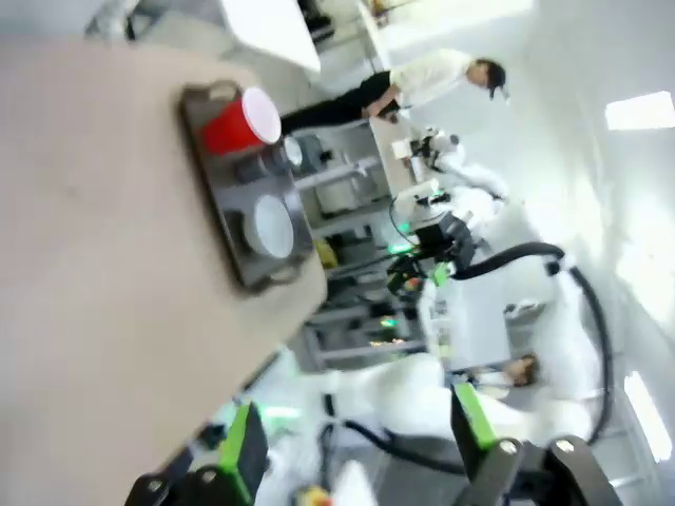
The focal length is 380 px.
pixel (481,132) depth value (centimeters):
335.6
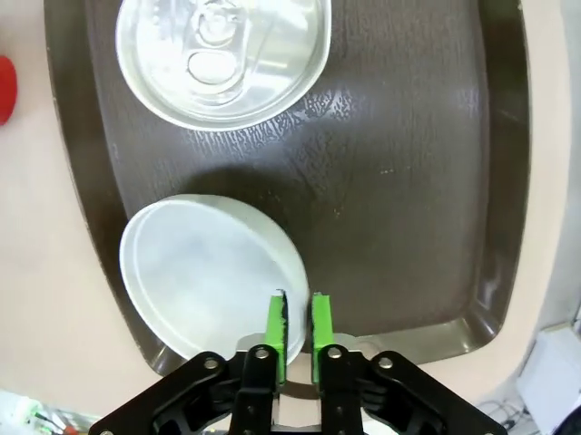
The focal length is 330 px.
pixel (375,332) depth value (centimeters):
25.0
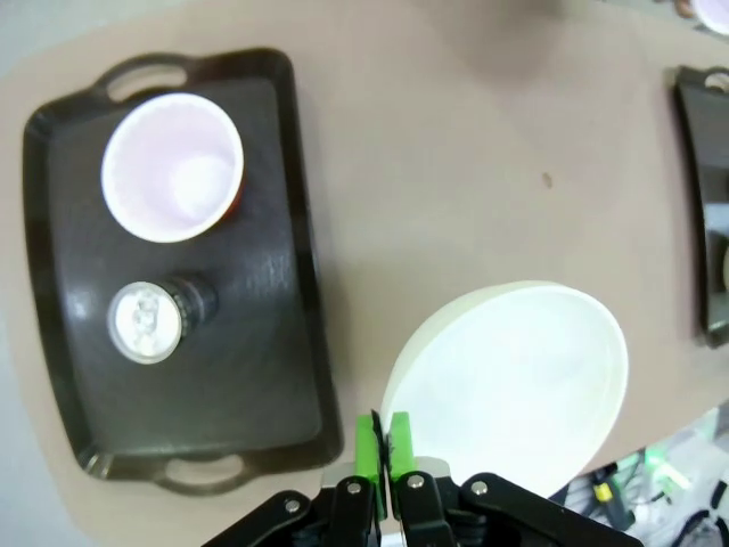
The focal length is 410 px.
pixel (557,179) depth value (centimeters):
39.9
